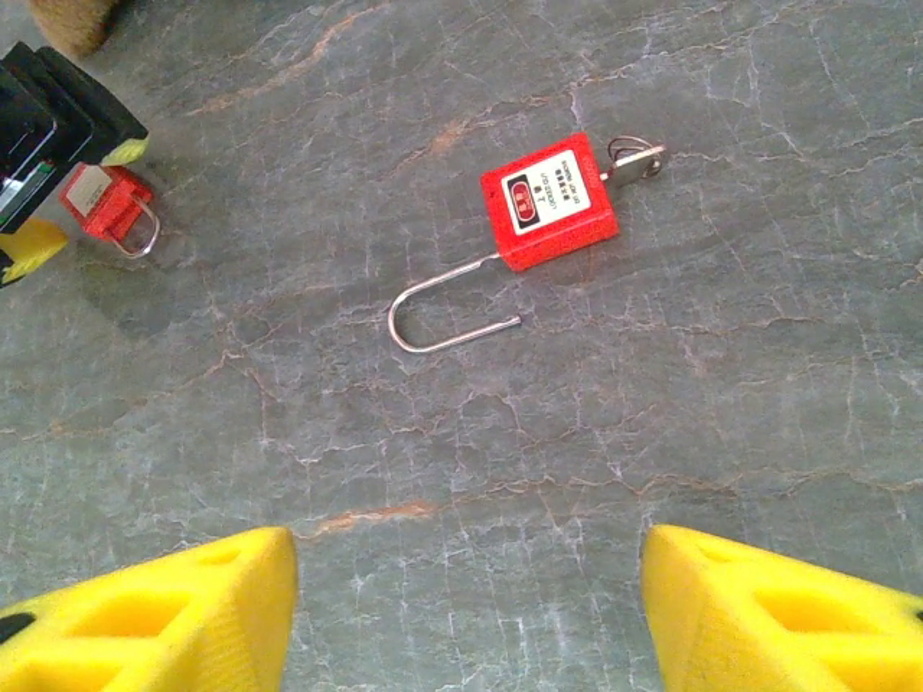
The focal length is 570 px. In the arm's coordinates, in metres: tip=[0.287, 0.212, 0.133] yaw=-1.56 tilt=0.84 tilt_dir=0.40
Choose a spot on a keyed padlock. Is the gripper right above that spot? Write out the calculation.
Keyed padlock: at (551, 203)
Going straight down, the gripper lands at: (600, 535)
Gap right in the image ≈ -0.005 m
Gap up in the image ≈ 0.119 m
Image right, in the arm's axes = (cos(yaw), sin(yaw)) = (cos(-1.56), sin(-1.56)) = (0.011, -1.000)
Image up, in the arm's axes = (-sin(yaw), cos(yaw)) = (1.000, 0.011)
Move = gap right × image right + gap up × image up = -0.005 × (0.011, -1.000) + 0.119 × (1.000, 0.011) = (0.119, 0.006) m
Target = tip + move = (0.287, 0.212) + (0.119, 0.006) = (0.406, 0.218) m
Distance to move = √(0.119² + 0.006²) = 0.119 m
Lined up (within 0.02 m)? 0.119 ≥ 0.02, so no
